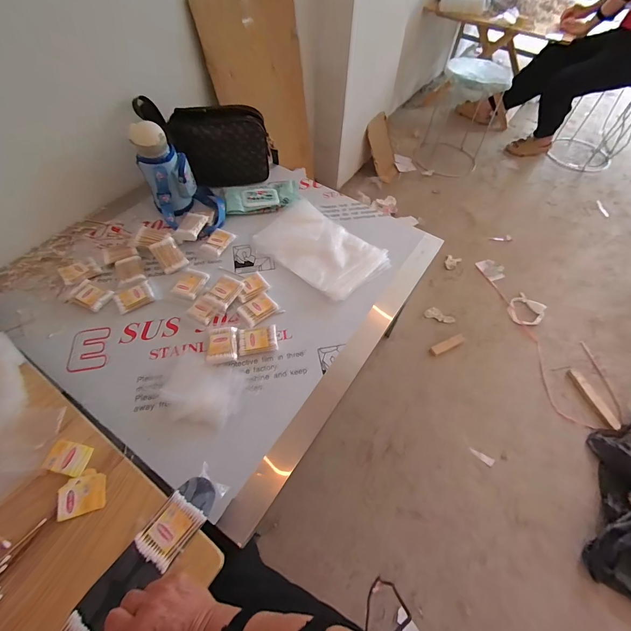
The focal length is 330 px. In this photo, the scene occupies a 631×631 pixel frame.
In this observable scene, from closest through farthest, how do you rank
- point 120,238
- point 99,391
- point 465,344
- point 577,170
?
1. point 99,391
2. point 120,238
3. point 465,344
4. point 577,170

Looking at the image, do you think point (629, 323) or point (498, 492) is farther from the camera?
point (629, 323)

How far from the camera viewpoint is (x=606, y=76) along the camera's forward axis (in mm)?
1547

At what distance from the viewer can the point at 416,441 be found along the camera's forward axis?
3.392 ft

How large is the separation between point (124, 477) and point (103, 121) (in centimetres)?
88.3

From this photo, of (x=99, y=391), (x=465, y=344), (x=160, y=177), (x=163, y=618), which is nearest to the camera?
(x=163, y=618)

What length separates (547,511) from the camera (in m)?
0.917

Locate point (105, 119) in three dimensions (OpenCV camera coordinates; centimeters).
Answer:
(-55.0, -51.4, 87.0)

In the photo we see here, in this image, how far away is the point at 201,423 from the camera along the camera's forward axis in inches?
22.30

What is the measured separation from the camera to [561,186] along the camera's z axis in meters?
1.809

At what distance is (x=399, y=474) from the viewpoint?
0.978 metres

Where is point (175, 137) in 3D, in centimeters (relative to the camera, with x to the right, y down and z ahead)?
(-34.8, -44.3, 82.6)

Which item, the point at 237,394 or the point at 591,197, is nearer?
the point at 237,394

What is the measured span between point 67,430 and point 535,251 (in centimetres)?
174.3

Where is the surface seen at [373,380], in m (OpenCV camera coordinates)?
(0.194, 0.219, 1.108)

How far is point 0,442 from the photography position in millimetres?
487

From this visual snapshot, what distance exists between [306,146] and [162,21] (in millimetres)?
659

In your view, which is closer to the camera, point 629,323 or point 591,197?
point 629,323

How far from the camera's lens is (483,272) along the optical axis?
1436mm

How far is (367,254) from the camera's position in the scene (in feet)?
2.622

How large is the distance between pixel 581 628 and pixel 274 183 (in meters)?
1.340

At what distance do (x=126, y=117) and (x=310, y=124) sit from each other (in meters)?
0.732

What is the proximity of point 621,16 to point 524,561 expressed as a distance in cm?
228.0
